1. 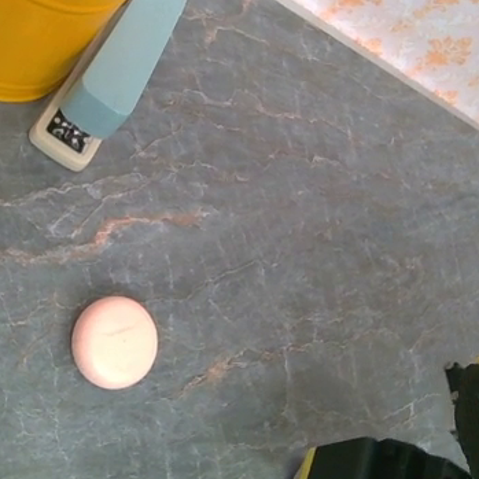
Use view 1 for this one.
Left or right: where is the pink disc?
left
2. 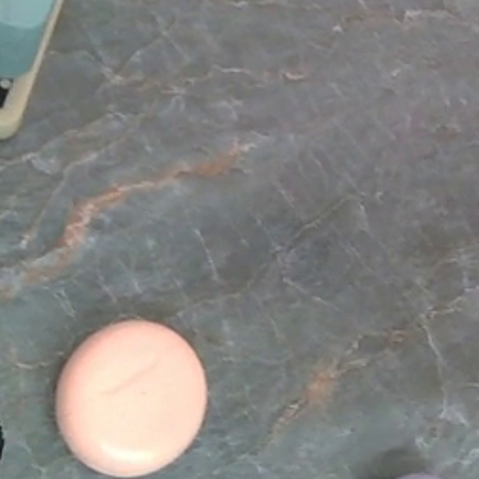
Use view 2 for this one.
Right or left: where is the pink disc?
left
